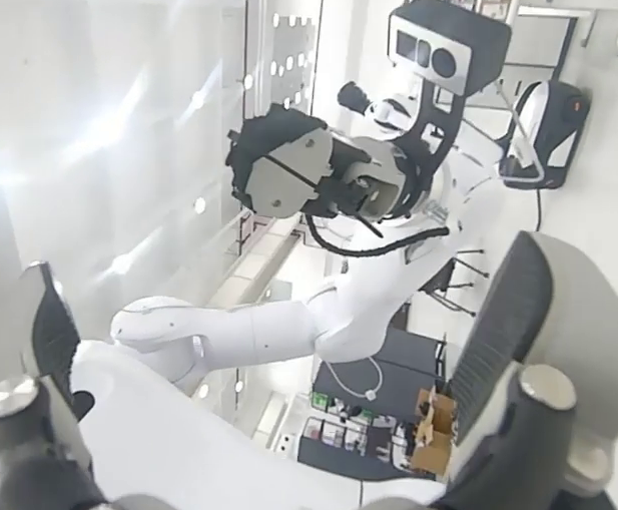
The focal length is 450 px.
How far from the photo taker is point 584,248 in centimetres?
249.5

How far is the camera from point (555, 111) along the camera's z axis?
2734mm

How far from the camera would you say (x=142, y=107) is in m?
5.52

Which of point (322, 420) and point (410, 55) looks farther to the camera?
point (322, 420)

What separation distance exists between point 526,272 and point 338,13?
7.75 m

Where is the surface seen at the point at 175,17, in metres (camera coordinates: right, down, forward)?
(-1.827, -3.223, 5.694)

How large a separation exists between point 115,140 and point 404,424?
15.283 feet

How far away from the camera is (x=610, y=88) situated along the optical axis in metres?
2.52

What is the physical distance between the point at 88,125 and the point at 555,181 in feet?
15.23

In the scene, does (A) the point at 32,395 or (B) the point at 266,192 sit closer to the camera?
(A) the point at 32,395

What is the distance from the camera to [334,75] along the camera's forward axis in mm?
7146

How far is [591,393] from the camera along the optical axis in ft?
0.27

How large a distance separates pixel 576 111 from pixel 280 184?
3.04 meters

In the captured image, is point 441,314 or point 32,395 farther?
point 441,314

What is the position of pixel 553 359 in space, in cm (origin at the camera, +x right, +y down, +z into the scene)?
(4.2, 1.8, 8.4)

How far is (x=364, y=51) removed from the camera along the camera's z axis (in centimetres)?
690.7

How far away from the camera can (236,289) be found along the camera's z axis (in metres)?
7.19

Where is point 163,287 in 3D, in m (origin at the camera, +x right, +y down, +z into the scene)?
(-2.197, 0.456, 6.518)

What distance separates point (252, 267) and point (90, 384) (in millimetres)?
7009

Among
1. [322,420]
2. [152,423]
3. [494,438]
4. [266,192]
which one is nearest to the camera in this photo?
[494,438]

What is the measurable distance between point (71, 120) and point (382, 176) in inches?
210.42

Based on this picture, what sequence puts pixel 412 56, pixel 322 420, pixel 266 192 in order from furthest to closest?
pixel 322 420 → pixel 412 56 → pixel 266 192

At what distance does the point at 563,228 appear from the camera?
2.83 metres
